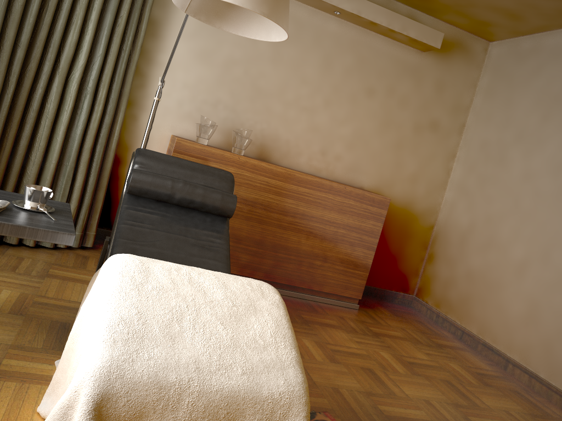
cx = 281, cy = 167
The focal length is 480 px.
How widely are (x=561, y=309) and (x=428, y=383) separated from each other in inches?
41.9

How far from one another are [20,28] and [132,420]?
2.20m

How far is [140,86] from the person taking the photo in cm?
350

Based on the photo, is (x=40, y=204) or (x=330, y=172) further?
(x=330, y=172)

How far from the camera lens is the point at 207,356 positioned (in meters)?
1.31

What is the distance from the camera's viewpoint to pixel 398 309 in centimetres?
412

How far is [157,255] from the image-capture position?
223cm

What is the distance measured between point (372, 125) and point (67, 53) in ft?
7.84

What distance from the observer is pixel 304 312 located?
328 cm

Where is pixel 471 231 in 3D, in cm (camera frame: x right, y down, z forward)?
(155, 53, 394)

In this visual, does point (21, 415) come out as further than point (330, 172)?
No

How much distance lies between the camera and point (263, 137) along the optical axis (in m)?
3.81

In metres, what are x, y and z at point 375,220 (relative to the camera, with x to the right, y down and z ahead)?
(0.72, 0.40, 3.69)

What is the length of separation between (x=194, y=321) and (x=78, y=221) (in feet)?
6.75

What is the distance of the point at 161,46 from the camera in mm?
3516

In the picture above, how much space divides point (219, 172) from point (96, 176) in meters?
0.95

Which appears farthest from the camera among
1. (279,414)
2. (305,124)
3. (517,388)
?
(305,124)

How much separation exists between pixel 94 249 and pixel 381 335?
6.69ft

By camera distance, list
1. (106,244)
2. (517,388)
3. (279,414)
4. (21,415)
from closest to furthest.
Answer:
1. (279,414)
2. (21,415)
3. (106,244)
4. (517,388)

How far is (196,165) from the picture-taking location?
2.72 meters

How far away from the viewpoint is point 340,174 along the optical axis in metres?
4.04

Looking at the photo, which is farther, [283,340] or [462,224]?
[462,224]

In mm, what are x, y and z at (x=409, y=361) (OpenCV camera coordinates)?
(771, 1172, 2916)
